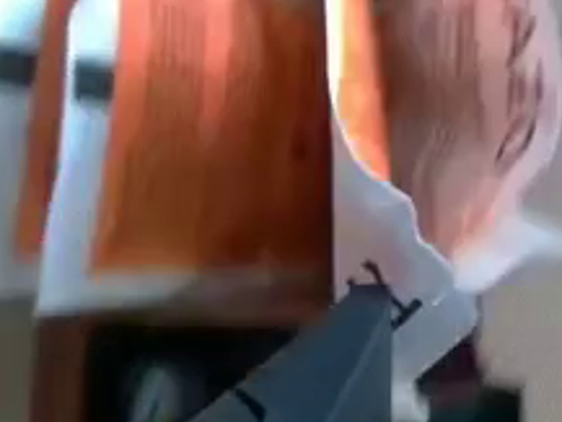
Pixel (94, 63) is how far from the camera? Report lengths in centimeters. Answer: ~13.4 cm
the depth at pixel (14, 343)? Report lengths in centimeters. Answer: ~19.2 cm
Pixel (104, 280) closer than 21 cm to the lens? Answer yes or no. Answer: yes
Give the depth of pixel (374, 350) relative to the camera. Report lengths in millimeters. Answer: ~86 mm
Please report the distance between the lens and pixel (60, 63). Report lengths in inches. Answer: ~5.2 in
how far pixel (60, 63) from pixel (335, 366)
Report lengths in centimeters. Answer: ~7.5 cm
